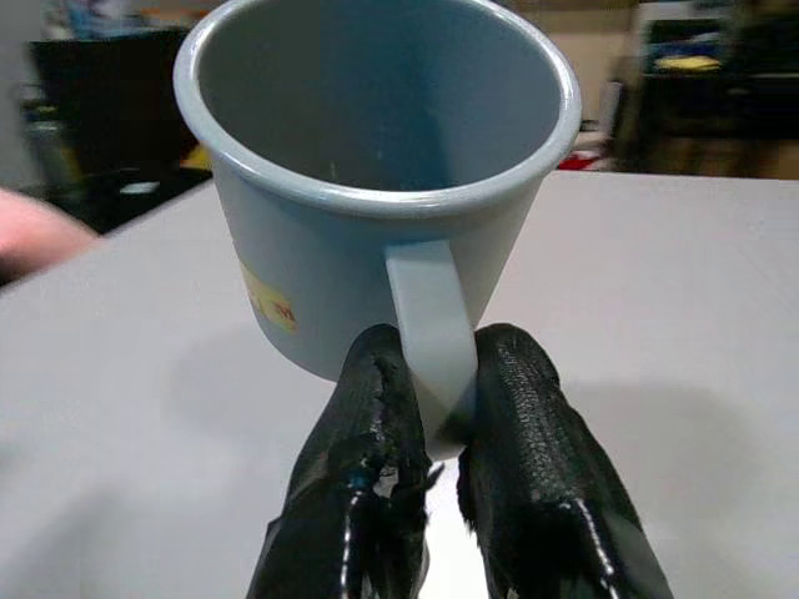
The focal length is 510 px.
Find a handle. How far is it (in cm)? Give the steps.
Position in the image: (437, 331)
Edges: (419, 244), (460, 449)
Span in pixels = √((460 − 419)² + (449 − 244)²) = 209 px
True span ≈ 3.5 cm
Distance from the camera = focal length × true span / span in pixels = 510 × 3.5 / 209 = 8.5 cm
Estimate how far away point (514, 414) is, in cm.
6.7
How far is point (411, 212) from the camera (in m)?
0.083
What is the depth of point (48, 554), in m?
0.201
